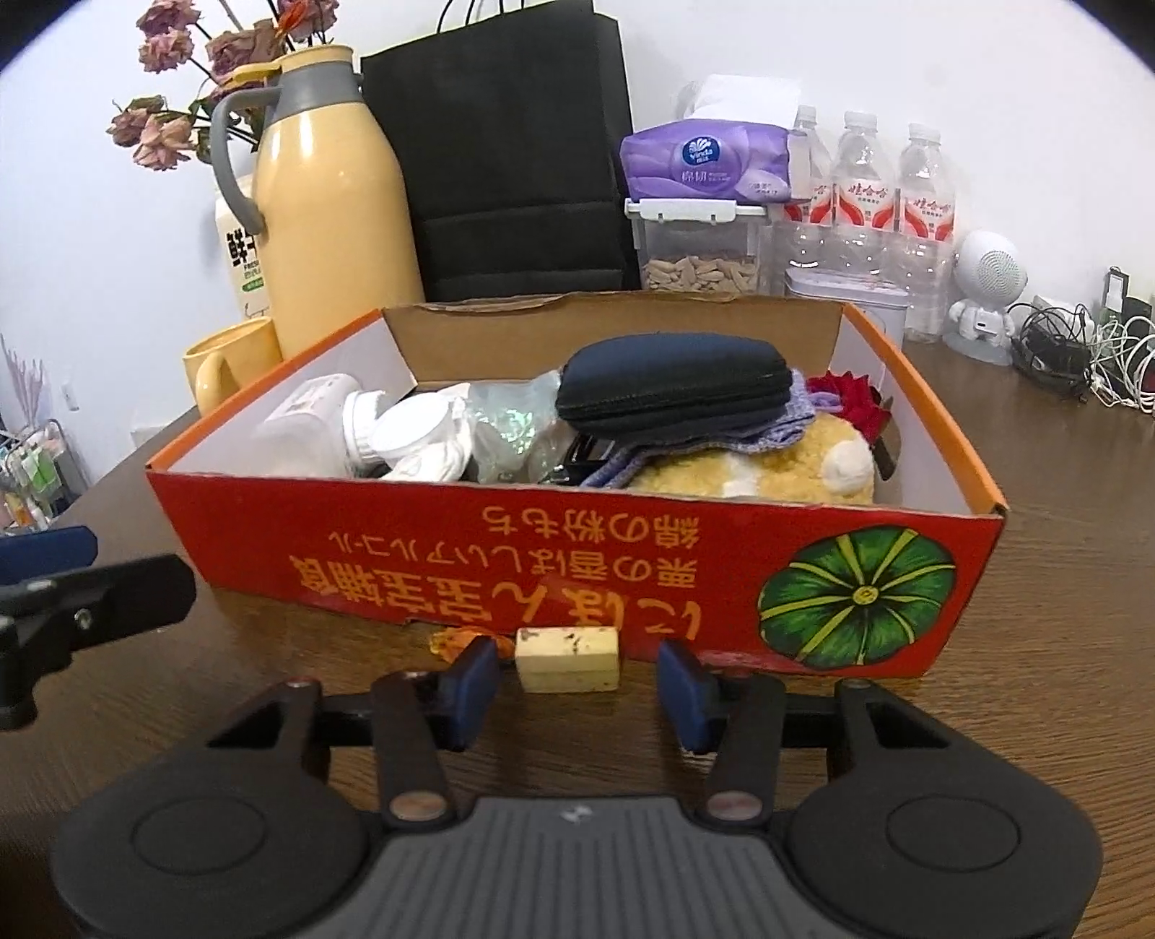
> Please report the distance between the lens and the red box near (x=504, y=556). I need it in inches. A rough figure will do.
About 6 inches.
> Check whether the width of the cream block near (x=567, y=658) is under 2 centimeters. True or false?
False.
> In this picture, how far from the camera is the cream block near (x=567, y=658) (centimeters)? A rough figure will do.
About 16 centimeters.
